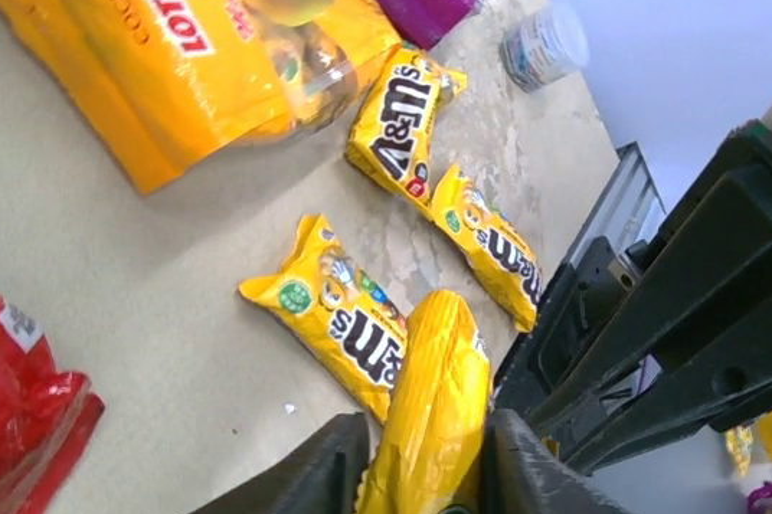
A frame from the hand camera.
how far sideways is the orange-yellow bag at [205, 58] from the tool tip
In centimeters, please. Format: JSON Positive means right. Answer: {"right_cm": -8.1}
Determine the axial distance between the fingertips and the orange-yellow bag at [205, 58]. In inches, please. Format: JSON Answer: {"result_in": 5.2}
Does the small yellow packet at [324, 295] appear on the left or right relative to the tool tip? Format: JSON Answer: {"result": "left"}
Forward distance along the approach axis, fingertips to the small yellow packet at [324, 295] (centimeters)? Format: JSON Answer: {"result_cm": 13.0}
